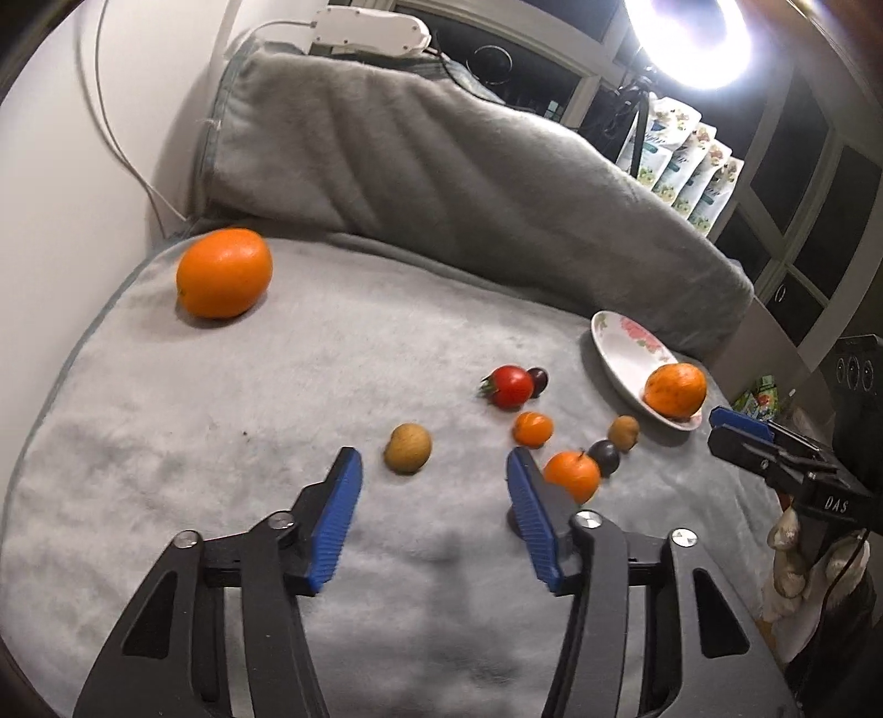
(1) Which direction, as seen by the camera, would carry the dark purple grape at 605,454 away from the smoother orange at 225,273 rather than toward it: right or left?
Solution: right
(2) From the camera's view, to catch the dark purple grape at 605,454 before it topples sideways into the smoother orange at 225,273, put the support on its left or right side?
Solution: left
(3) Pulling a blind down over this picture from the top, which disappears first: the smoother orange at 225,273 or the red tomato at 507,387?
Solution: the smoother orange
(4) If a loop walks image rows from top to bottom, which of the red tomato at 507,387 or the smoother orange at 225,273 does it hit first?
Solution: the smoother orange
